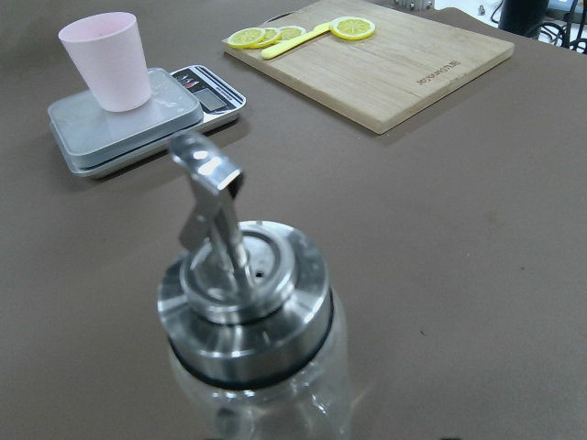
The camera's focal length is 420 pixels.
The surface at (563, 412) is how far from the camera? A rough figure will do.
The depth is 24 centimeters.
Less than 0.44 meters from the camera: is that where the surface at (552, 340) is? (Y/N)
Y
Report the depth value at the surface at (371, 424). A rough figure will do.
That's 25 centimeters.
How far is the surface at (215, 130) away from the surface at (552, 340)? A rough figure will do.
They're about 38 centimeters apart.
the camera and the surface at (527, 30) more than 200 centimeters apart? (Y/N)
N
